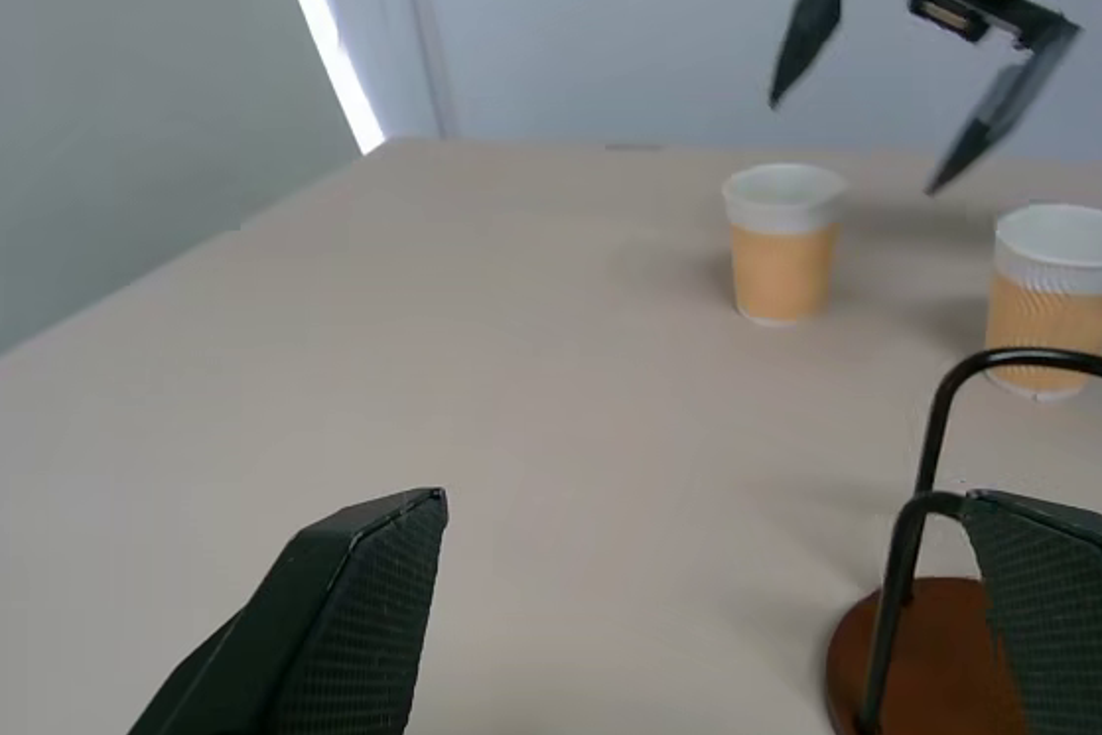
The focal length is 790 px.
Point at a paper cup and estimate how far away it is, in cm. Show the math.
Pixel: (783, 209)
Opposite edges: (732, 244), (834, 244)
Apparent size = 834 − 732 = 102 px
True size ≈ 5.8 cm
Depth = focal length × true size / apparent size = 790 × 5.8 / 102 = 44.9 cm
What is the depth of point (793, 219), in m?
0.43
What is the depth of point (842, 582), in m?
0.31
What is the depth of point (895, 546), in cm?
19.9
